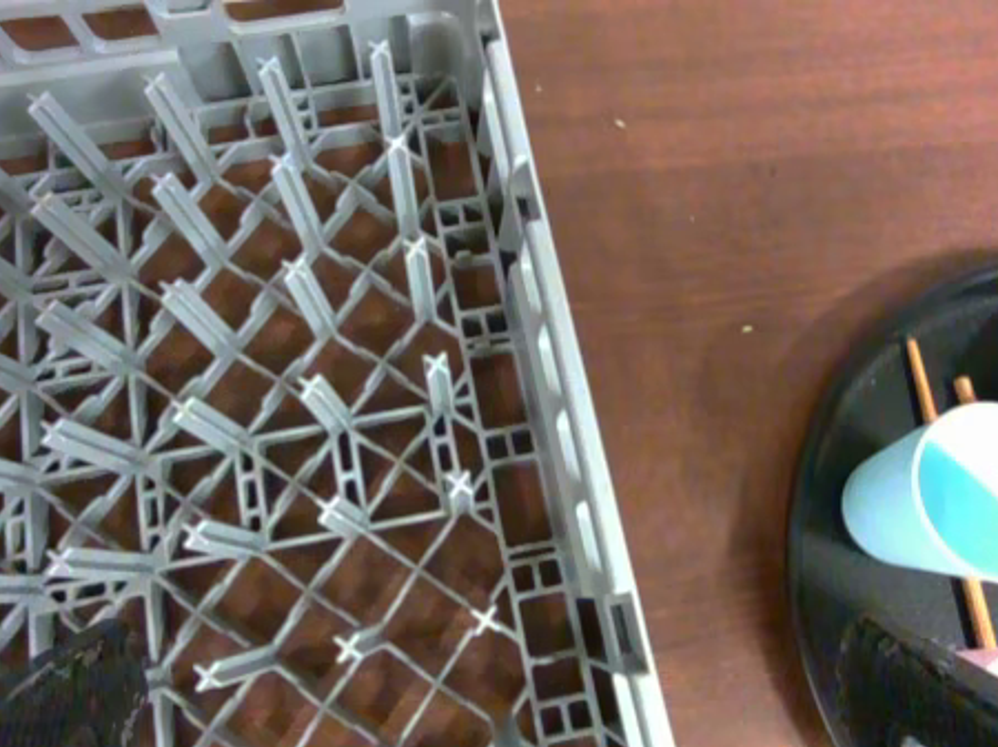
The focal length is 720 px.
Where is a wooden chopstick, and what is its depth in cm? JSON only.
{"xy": [979, 617], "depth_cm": 36.6}
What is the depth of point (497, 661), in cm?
35.0
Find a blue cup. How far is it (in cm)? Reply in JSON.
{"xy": [970, 499], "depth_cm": 34.0}
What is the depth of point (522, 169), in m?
0.318
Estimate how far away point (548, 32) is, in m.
0.462
